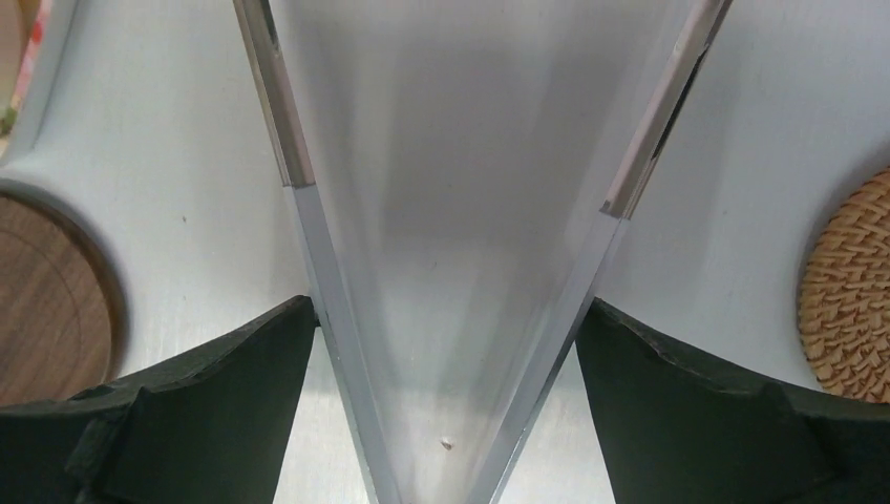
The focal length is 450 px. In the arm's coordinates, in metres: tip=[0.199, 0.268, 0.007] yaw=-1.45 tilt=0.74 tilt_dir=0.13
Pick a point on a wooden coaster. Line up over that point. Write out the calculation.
Wooden coaster: pixel (42, 305)
Going straight down, the gripper lands at: (444, 301)
Error right in the image ≈ -0.132 m
Error up in the image ≈ -0.001 m
Image right, in the arm's axes = (cos(yaw), sin(yaw)) = (cos(-1.45), sin(-1.45)) = (0.121, -0.993)
Image up, in the arm's axes = (-sin(yaw), cos(yaw)) = (0.993, 0.121)
Move = error right × image right + error up × image up = -0.132 × (0.121, -0.993) + (-0.001) × (0.993, 0.121) = (-0.017, 0.131) m
Goal = tip + move = (0.199, 0.268) + (-0.017, 0.131) = (0.182, 0.399) m
Length of the move = √((-0.017)² + 0.131²) = 0.132 m
Lined up to begin with (within 0.02 m)? 0.132 ≥ 0.02, so no
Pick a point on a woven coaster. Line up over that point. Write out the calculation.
Woven coaster: pixel (850, 294)
Going straight down, the gripper lands at: (444, 301)
Error right in the image ≈ 0.131 m
Error up in the image ≈ 0.003 m
Image right, in the arm's axes = (cos(yaw), sin(yaw)) = (cos(-1.45), sin(-1.45)) = (0.121, -0.993)
Image up, in the arm's axes = (-sin(yaw), cos(yaw)) = (0.993, 0.121)
Move = error right × image right + error up × image up = 0.131 × (0.121, -0.993) + 0.003 × (0.993, 0.121) = (0.019, -0.130) m
Goal = tip + move = (0.199, 0.268) + (0.019, -0.130) = (0.218, 0.138) m
Length of the move = √(0.019² + (-0.130)²) = 0.131 m
Lined up to begin with (within 0.02 m)? 0.131 ≥ 0.02, so no
